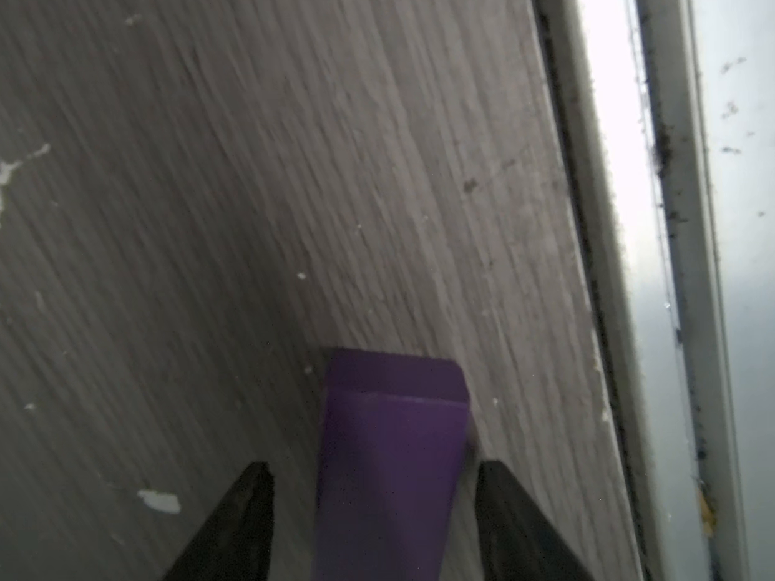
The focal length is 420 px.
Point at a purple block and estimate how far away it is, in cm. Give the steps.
Position in the image: (397, 402)
Edge pixels: (318, 481), (453, 495)
Apparent size = √((453 - 318)² + (495 - 481)²) = 136 px
Actual size ≈ 2.9 cm
Distance from the camera = focal length · actual size / apparent size = 420 · 2.9 / 136 = 9.0 cm
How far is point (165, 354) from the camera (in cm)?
9.7
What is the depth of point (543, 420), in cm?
9.9
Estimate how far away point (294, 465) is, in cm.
10.5
